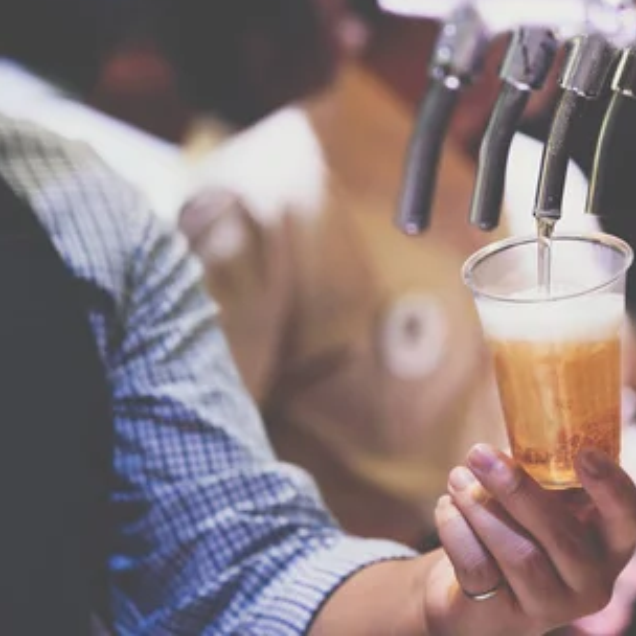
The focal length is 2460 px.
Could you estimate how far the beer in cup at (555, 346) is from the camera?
~1.20 m

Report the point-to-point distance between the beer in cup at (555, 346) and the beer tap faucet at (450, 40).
~0.26 m

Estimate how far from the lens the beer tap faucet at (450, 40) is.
~0.98 m

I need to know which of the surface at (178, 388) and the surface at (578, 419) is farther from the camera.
The surface at (178, 388)

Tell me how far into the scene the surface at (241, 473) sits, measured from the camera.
~1.50 m

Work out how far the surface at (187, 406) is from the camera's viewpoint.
~1.52 m

